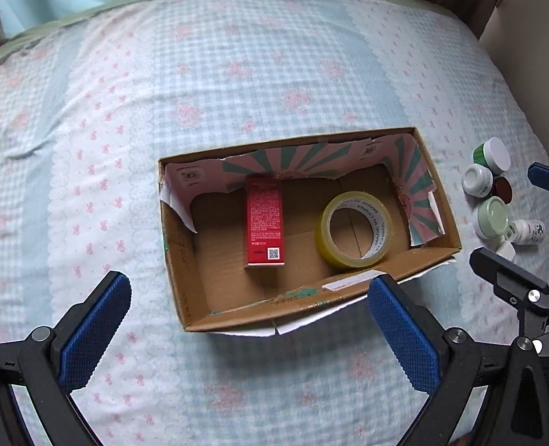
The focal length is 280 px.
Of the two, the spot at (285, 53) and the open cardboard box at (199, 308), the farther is the spot at (285, 53).
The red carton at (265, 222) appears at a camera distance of 32.3 cm.
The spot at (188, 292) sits 26.8 cm from the camera.
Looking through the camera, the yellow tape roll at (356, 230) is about 37.9 cm away.
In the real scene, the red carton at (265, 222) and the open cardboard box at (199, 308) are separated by 12.2 cm, point to point.
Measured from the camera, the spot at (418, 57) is 48.8 cm away.
